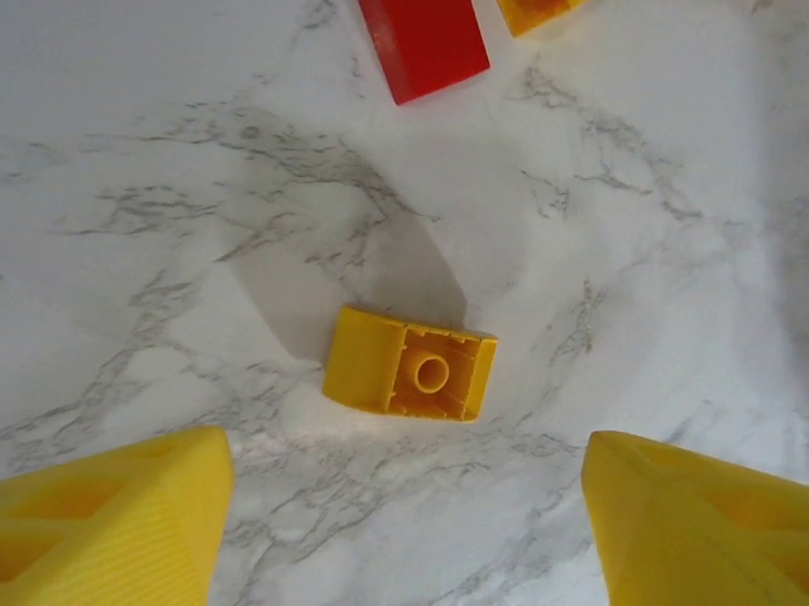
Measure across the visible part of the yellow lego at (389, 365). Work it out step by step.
Actual size ≈ 5.8 cm
Edges: (331, 353), (485, 385)
Size in the image = √((485 - 331)² + (385 - 353)²) = 157 px
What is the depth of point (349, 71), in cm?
16.3
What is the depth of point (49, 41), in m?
0.130
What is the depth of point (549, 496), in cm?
23.2
